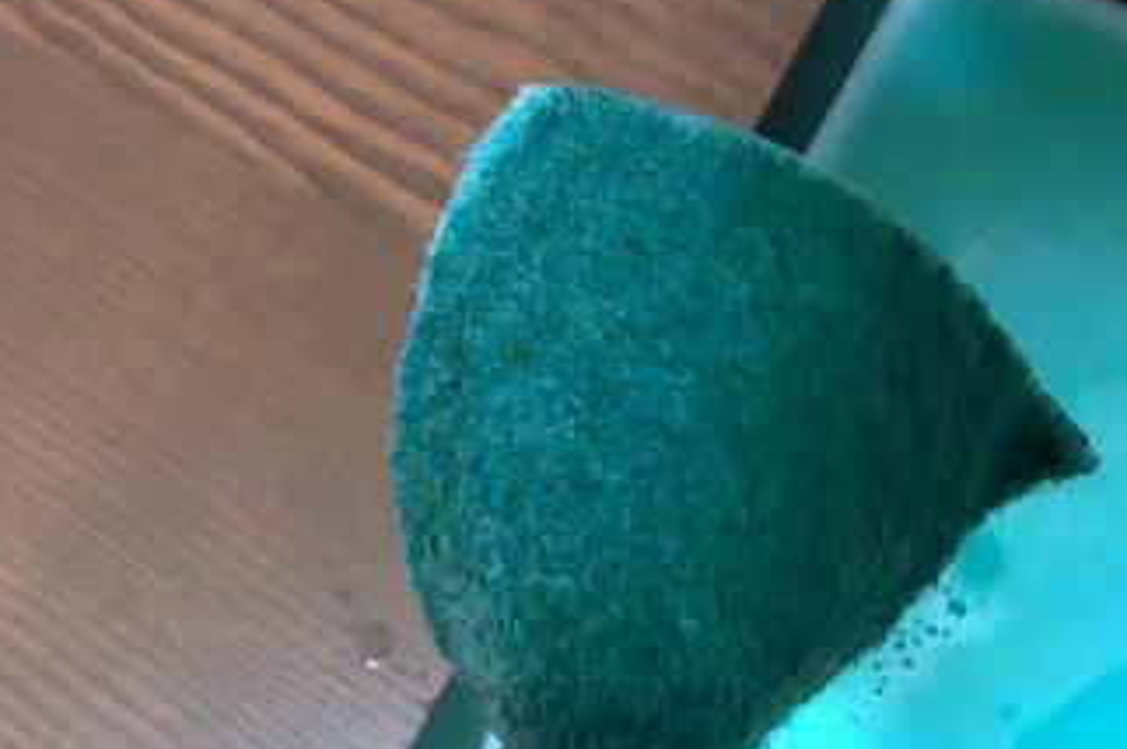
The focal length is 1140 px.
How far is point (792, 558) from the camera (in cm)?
7.4
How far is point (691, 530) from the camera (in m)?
0.072
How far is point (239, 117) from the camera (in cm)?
26.7
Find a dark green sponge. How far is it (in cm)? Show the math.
Pixel: (722, 414)
Opposite edges: (453, 661), (874, 206)
Apparent size = √((874 − 453)² + (661 − 206)²) = 620 px
Actual size ≈ 4.3 cm
Distance = focal length × actual size / apparent size = 1140 × 4.3 / 620 = 7.9 cm
